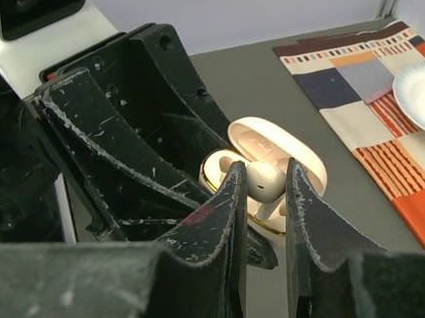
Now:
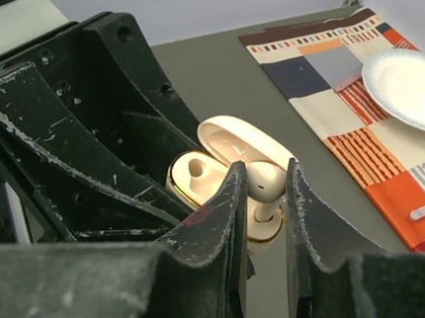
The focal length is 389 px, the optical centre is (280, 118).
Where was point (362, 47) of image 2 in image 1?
[394, 60]
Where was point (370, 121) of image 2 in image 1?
[399, 134]
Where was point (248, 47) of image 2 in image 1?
[281, 58]
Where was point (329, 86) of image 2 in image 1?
[360, 98]
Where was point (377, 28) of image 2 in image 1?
[410, 41]
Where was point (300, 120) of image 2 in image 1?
[330, 131]
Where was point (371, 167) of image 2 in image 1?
[399, 179]
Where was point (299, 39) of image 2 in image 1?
[332, 51]
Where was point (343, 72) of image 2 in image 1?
[374, 84]
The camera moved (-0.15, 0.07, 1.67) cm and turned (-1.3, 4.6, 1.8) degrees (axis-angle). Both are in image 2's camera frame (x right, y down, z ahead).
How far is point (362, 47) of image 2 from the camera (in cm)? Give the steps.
Same point in image 1: (394, 60)
Lens distortion: small
With the camera's turn undone = (394, 60) rotated by (1.3, -4.6, -1.8) degrees = (359, 49)
Parallax in x = 359 − 362 = -3 px, too small to triangulate
Depth ≈ 75.1 cm
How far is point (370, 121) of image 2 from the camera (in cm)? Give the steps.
Same point in image 1: (399, 134)
Lens distortion: small
With the camera's turn undone = (399, 134) rotated by (1.3, -4.6, -1.8) degrees = (366, 122)
Parallax in x = 366 − 370 = -4 px, too small to triangulate
Depth ≈ 60.7 cm
